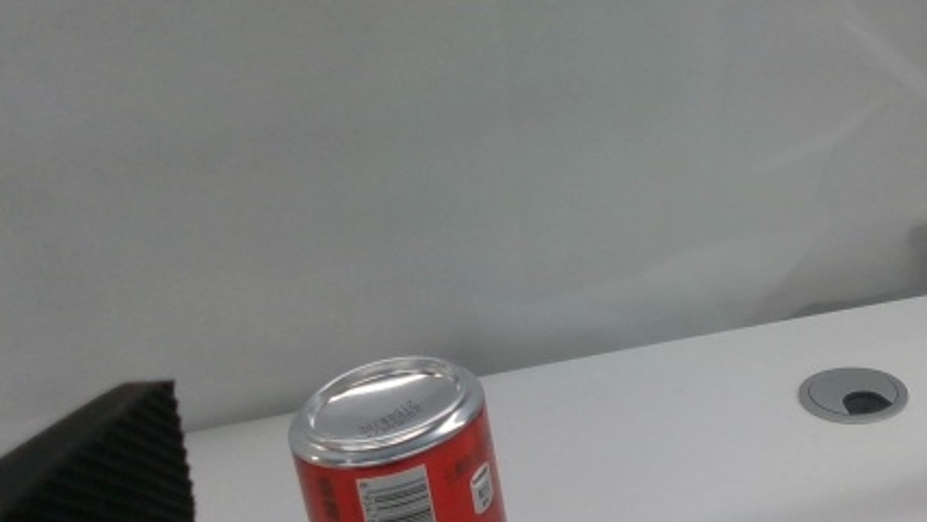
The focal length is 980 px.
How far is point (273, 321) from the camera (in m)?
0.60
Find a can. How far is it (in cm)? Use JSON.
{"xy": [390, 438], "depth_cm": 26.6}
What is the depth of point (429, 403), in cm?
27.8
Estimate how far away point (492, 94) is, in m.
0.59
